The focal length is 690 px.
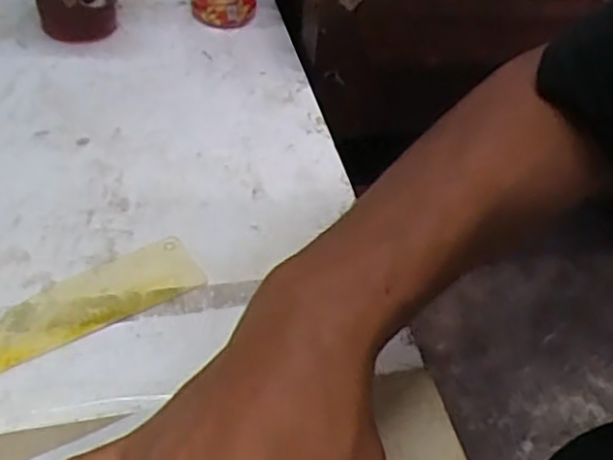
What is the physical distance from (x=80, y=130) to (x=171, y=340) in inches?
7.83

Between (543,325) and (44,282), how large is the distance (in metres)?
1.166

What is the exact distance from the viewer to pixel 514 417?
1163 millimetres

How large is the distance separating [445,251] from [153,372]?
0.514 ft

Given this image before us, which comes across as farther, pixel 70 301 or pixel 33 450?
pixel 70 301

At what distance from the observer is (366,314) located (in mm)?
247

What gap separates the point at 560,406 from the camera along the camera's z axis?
1188 mm

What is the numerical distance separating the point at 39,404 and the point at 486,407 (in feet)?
3.212

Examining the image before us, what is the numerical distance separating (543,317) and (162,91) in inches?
41.38

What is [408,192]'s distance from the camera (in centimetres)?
29.6

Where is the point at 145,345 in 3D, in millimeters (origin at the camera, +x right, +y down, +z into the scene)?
(-81, 58, 350)

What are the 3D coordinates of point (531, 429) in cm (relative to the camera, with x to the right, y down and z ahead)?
(37.7, 33.5, 114.7)

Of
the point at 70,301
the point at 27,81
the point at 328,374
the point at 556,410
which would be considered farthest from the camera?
the point at 556,410

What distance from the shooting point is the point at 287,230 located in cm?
41.0

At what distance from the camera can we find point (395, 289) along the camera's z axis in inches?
10.20

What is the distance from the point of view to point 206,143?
0.479 m

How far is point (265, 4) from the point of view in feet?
2.101

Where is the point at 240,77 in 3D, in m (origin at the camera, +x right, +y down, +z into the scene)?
(-0.053, -0.122, 0.549)

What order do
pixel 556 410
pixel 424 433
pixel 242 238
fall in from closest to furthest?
pixel 424 433 → pixel 242 238 → pixel 556 410

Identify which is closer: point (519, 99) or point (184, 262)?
point (519, 99)

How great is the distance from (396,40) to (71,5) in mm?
256

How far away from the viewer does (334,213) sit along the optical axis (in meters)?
0.428

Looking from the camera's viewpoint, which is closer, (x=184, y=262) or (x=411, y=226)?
(x=411, y=226)
